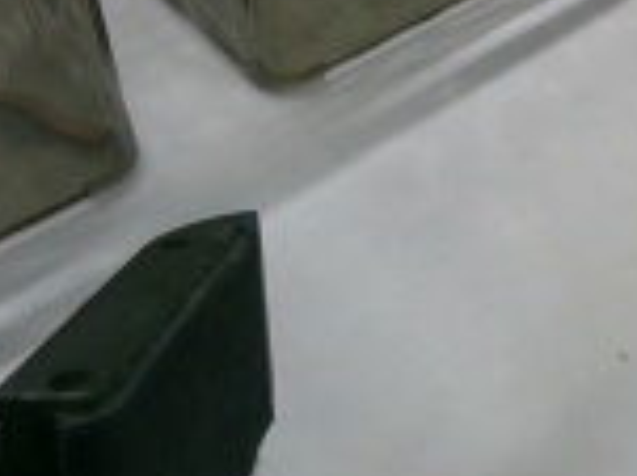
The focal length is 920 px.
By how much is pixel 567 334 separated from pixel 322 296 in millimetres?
48

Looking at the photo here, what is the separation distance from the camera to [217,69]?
22.0 centimetres

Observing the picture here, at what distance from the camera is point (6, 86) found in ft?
0.544

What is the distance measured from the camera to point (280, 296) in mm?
180

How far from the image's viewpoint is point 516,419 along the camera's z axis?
161mm

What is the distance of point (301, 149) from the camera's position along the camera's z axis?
0.667 ft

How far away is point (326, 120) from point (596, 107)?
2.48 inches

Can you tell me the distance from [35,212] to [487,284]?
3.46 inches

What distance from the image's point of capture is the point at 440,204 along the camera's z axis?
0.192 m

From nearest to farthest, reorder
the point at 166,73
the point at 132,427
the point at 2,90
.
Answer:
the point at 132,427
the point at 2,90
the point at 166,73

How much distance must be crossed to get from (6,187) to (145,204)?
27 millimetres

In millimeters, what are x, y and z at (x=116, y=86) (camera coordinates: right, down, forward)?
(-37, -29, 183)

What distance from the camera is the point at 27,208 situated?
187mm

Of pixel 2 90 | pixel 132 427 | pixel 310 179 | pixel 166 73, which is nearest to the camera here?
pixel 132 427

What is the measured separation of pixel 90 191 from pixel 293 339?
0.053 meters

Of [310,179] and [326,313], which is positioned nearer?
[326,313]

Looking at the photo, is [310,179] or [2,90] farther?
[310,179]

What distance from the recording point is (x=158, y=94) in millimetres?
215

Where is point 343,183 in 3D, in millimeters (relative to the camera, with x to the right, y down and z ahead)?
(6, -12, 197)

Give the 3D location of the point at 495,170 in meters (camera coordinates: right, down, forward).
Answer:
(0.039, -0.015, 0.197)

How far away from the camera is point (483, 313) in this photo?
0.174 meters

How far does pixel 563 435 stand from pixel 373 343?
0.127 ft
